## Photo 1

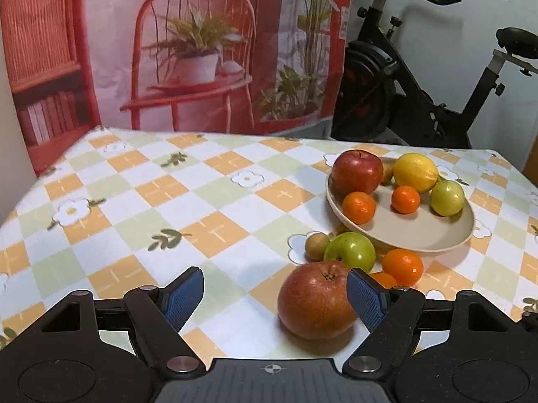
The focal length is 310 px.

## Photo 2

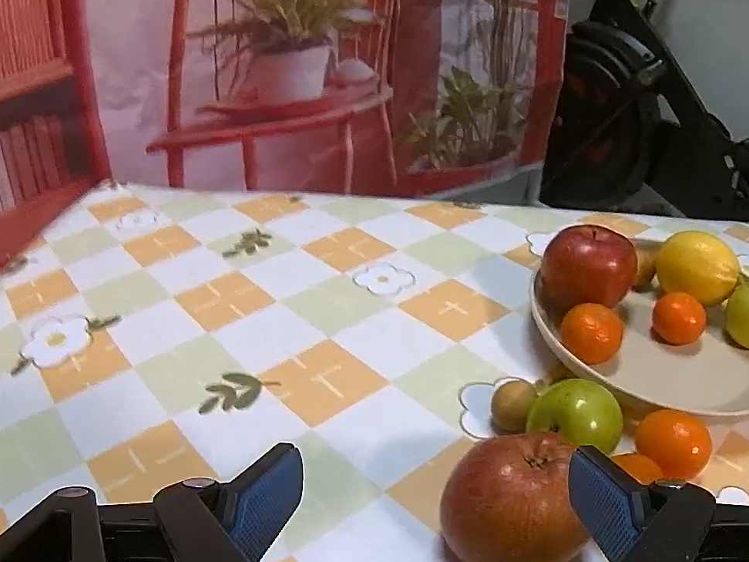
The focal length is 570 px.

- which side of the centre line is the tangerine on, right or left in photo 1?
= right
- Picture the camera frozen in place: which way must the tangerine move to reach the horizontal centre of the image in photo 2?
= left
